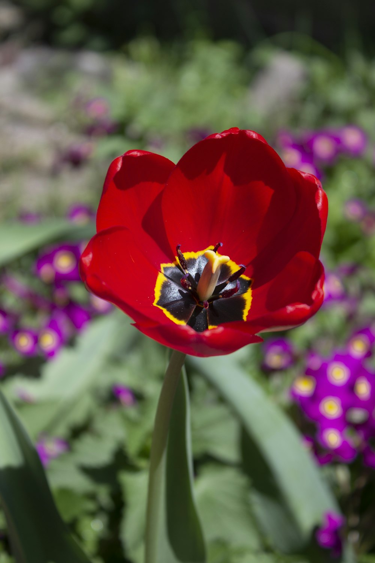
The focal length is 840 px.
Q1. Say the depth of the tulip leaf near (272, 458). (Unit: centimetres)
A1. 41.5 centimetres

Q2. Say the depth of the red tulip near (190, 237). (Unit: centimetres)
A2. 31.7 centimetres

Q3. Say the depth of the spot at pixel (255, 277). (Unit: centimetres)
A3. 31.0 centimetres

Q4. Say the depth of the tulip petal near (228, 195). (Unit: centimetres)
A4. 30.6 centimetres

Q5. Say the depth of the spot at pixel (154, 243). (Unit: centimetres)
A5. 30.8 centimetres

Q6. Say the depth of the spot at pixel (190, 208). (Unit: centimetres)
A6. 30.9 centimetres

